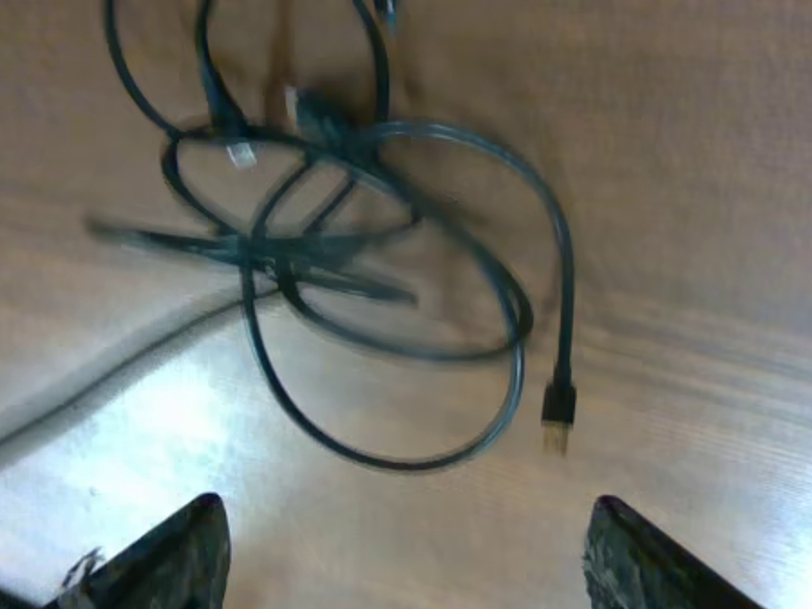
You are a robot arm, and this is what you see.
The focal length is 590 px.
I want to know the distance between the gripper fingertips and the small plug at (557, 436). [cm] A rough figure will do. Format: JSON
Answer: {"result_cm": 21}
